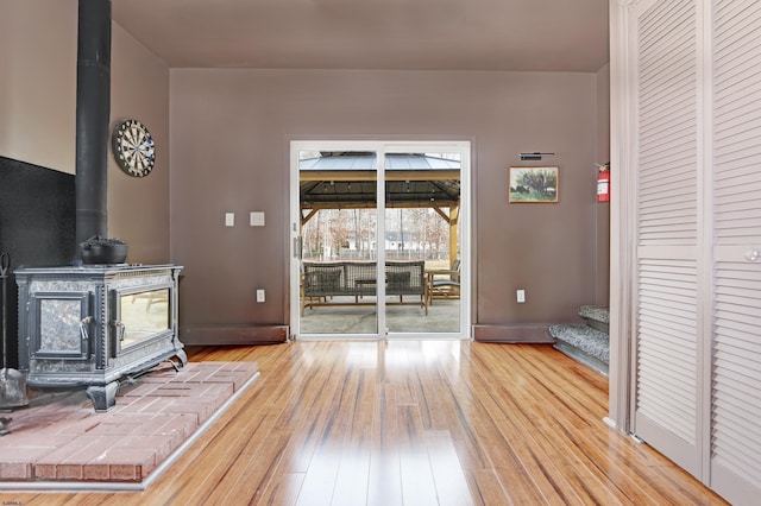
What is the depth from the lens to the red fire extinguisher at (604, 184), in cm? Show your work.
Opposite edges: (603, 163), (603, 202)
Physical span parallel to the image plane ≈ 34.6 cm
Apparent span = 202 − 163 = 39 px
Focal length ≈ 420 px
Distance = focal length × physical span ÷ apparent span = 420 × 34.6 ÷ 39 = 372.6 cm
